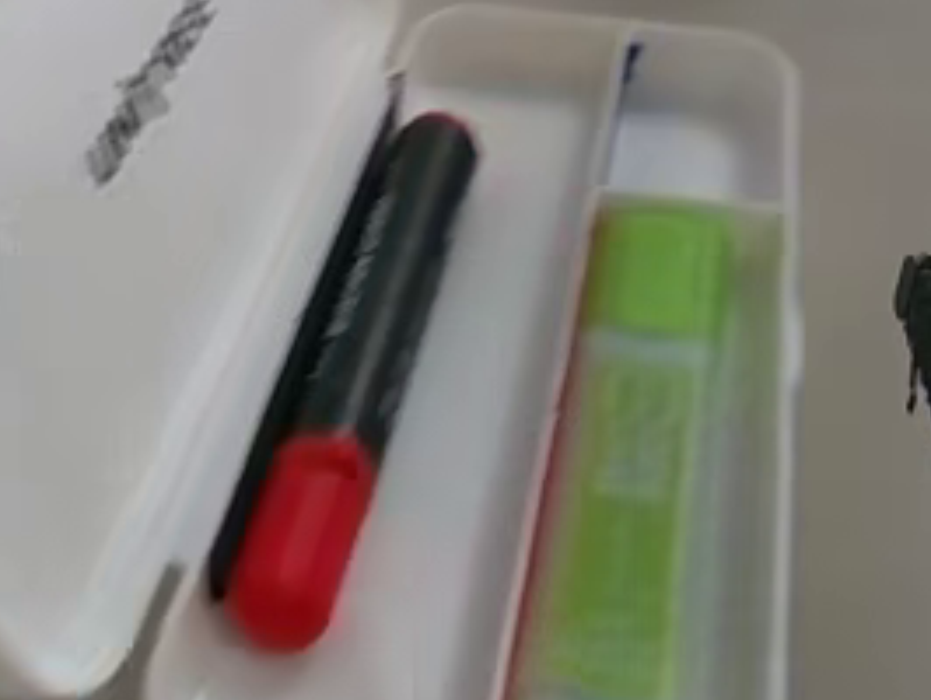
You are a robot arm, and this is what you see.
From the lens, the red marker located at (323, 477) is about 22.9 cm away.
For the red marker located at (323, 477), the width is 1.6 cm.
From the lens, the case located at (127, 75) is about 23.2 cm away.
